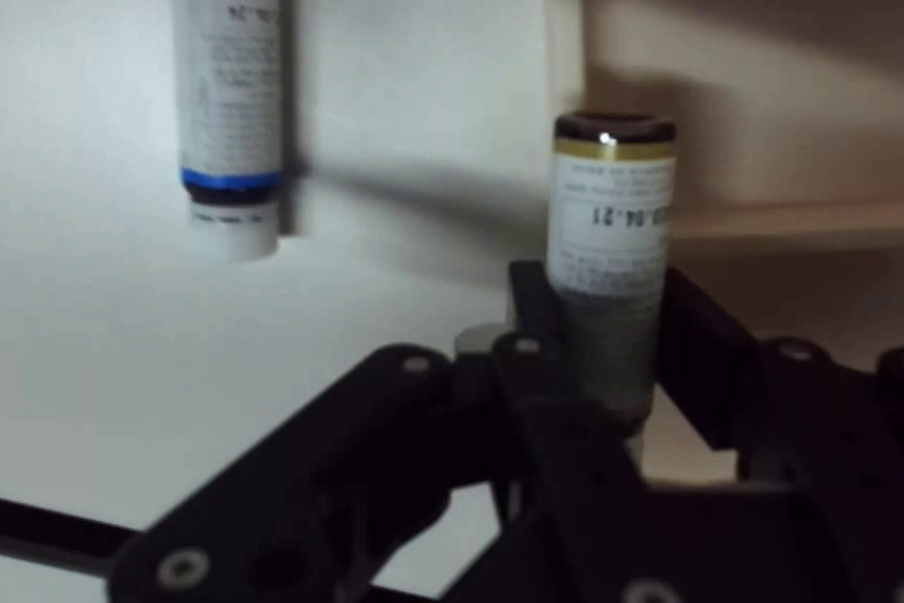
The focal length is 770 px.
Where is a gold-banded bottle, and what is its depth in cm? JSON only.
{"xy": [613, 214], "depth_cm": 14.3}
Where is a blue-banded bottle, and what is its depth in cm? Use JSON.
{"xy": [226, 58], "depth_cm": 17.8}
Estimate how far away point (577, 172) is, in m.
0.144
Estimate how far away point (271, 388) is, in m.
0.218
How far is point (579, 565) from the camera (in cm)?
7.3
